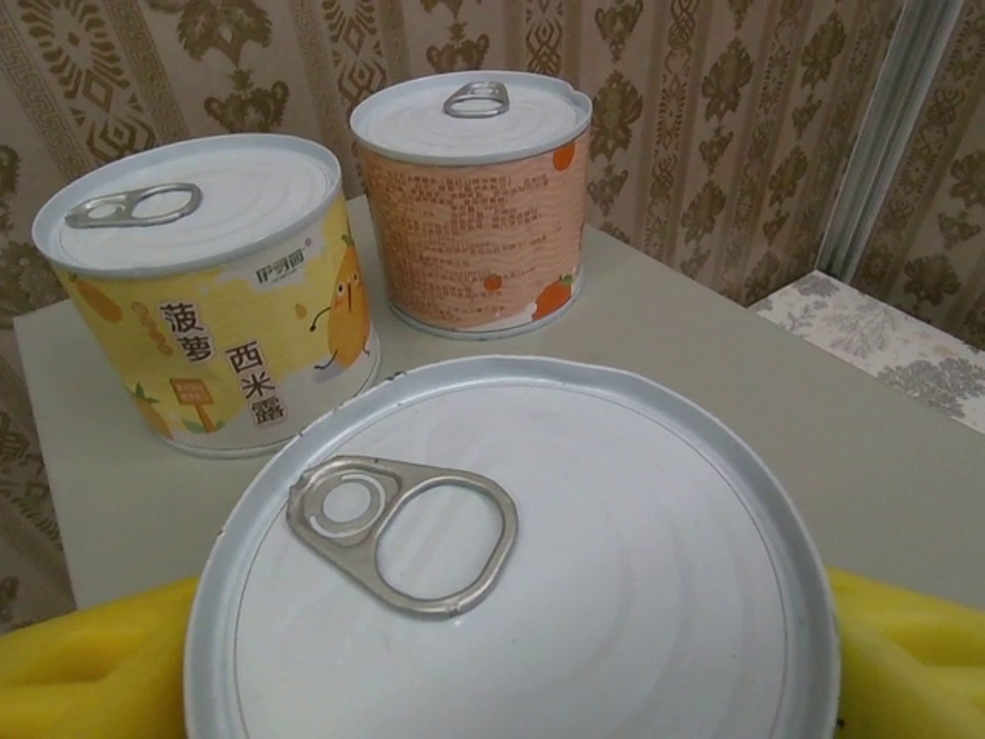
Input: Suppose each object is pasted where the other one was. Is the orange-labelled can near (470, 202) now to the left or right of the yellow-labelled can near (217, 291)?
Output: left
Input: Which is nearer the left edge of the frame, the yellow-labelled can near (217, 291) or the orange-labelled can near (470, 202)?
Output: the yellow-labelled can
